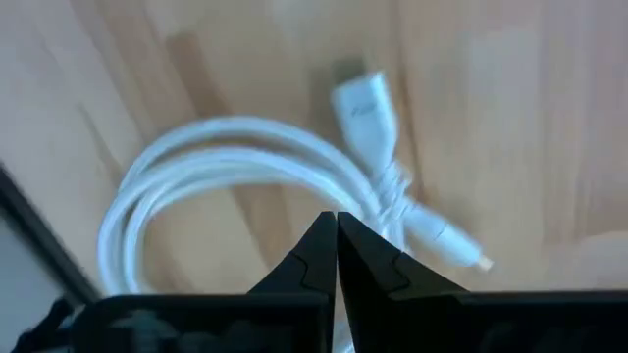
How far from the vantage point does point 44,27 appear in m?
0.121

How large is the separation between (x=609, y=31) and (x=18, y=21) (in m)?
0.217

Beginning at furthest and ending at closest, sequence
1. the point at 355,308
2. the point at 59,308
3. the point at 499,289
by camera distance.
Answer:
the point at 59,308, the point at 499,289, the point at 355,308

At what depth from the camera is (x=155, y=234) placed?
15.1 centimetres

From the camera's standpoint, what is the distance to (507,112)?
12.4cm

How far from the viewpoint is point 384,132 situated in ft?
0.383

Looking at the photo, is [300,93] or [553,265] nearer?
[300,93]

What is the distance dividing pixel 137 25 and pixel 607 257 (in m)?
0.227

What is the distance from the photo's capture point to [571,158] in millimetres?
130

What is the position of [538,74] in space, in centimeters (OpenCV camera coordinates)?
(8.4, -3.7, 11.8)

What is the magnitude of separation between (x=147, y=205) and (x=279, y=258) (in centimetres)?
6.3

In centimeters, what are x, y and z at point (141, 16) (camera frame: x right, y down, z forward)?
(-6.4, -5.9, 11.8)

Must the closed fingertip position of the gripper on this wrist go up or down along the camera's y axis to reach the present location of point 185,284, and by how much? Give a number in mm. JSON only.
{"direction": "down", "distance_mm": 39}

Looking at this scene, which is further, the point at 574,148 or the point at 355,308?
the point at 574,148

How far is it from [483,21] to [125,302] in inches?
5.16

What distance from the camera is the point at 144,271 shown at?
0.515 ft

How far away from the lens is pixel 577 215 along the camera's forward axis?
0.459ft

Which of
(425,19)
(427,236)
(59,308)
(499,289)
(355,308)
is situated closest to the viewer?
(355,308)

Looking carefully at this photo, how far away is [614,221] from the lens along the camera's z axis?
14.0 centimetres

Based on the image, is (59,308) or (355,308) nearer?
(355,308)

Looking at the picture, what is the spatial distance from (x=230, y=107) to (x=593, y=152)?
149 mm

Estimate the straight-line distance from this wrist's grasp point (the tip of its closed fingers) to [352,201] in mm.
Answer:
19

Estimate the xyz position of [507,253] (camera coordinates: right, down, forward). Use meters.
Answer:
(0.093, 0.037, 0.150)

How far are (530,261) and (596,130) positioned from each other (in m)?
0.065

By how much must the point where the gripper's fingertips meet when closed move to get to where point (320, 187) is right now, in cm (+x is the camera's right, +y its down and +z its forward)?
(-0.8, -1.3, 1.4)

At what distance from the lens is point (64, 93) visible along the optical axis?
0.431ft

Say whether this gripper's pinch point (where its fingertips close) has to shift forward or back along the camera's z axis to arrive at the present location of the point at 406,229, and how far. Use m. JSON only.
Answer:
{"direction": "forward", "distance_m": 0.027}
